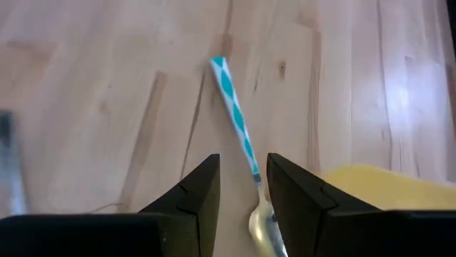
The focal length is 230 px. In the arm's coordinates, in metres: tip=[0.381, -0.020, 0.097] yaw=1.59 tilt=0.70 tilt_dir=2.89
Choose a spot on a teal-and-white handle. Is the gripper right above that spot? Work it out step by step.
Teal-and-white handle: at (219, 64)
Where the gripper would land: (213, 183)
Offset right in the picture ≈ 0.001 m
Offset up in the picture ≈ 0.114 m
Picture right, in the arm's axes = (cos(yaw), sin(yaw)) = (cos(1.59), sin(1.59)) = (-0.019, 1.000)
Picture up, in the arm's axes = (-sin(yaw), cos(yaw)) = (-1.000, -0.019)
Move = offset right * picture right + offset up * picture up = 0.001 * (-0.019, 1.000) + 0.114 * (-1.000, -0.019) = (-0.114, -0.001) m
Target = tip + move = (0.381, -0.020) + (-0.114, -0.001) = (0.267, -0.021) m
Distance to move = sqrt((-0.114)^2 + (-0.001)^2) = 0.114 m
Lined up (within 0.02 m)? 0.114 >= 0.02, so no
